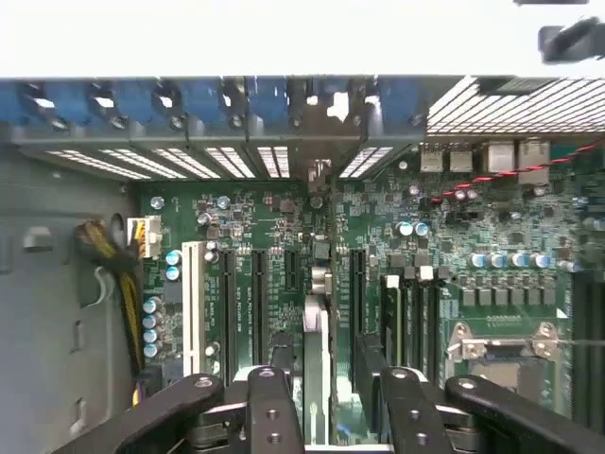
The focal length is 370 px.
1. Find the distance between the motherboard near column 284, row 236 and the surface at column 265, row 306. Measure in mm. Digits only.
46
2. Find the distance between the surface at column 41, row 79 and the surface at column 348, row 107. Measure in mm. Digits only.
87
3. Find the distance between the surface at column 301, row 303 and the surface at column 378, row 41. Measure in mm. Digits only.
175
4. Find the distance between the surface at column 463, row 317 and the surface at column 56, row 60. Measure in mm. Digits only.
241
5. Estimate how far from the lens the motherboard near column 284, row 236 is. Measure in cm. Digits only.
23.6
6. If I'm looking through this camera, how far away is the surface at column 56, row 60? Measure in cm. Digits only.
8.5
